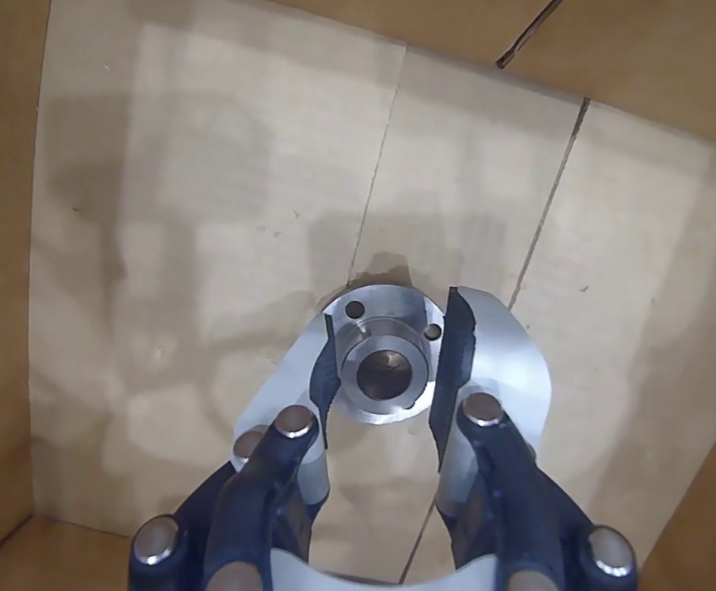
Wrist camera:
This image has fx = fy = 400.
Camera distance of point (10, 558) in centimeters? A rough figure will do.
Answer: 15
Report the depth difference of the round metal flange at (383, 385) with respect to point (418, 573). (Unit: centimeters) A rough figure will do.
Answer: -5
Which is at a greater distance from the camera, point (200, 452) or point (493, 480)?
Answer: point (200, 452)
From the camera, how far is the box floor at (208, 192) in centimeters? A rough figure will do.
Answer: 14
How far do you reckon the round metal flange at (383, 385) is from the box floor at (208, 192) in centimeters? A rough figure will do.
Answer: 9
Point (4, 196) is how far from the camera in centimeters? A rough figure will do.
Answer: 14
